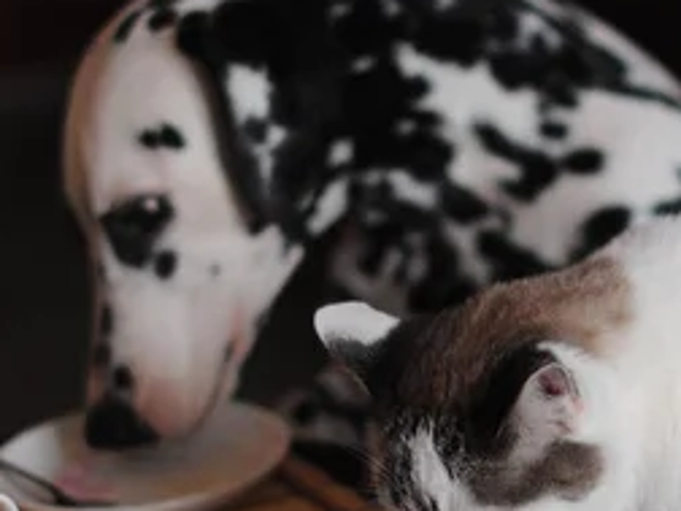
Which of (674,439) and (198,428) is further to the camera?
(198,428)

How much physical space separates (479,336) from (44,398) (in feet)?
7.21

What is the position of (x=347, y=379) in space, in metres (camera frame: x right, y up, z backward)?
(0.00, -0.09, -1.43)

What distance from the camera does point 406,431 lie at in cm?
102

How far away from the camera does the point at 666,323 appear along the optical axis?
3.40 ft

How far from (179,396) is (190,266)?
3.4 inches

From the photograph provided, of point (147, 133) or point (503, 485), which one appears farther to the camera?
point (147, 133)

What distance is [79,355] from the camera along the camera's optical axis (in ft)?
10.8

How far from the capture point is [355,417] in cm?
141

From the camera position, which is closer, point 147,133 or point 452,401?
point 452,401

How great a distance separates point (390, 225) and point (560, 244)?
13cm

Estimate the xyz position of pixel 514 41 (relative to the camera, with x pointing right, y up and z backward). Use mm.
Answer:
(118, 145, -1326)

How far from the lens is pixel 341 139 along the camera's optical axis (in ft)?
4.30

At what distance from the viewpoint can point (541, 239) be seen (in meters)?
1.31

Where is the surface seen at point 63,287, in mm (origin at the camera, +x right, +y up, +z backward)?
(-496, -59, -3558)

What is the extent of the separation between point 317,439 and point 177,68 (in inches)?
11.6

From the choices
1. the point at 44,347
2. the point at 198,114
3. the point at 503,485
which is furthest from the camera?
the point at 44,347

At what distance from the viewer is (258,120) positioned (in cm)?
126

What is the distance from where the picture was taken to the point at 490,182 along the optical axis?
1.32m

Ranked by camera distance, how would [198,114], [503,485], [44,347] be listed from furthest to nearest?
[44,347] > [198,114] > [503,485]

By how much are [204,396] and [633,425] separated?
38 centimetres

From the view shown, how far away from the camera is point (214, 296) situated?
51.4 inches

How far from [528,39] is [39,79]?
2835 mm
